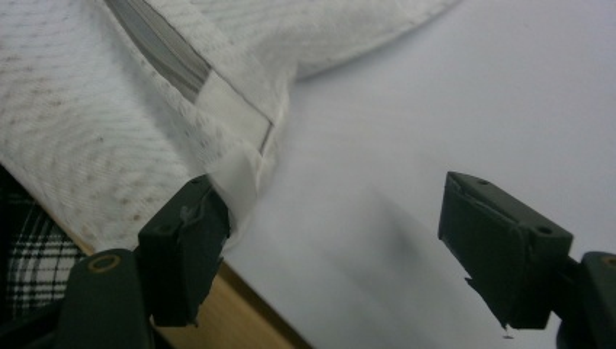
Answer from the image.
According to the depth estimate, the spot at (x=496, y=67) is 15.5 centimetres from the camera.
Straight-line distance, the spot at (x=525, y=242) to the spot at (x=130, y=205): 11.3 centimetres.
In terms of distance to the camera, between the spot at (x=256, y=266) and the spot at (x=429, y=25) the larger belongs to the spot at (x=429, y=25).
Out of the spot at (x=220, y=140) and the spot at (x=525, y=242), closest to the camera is the spot at (x=525, y=242).
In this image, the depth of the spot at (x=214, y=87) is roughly 11.9 centimetres.
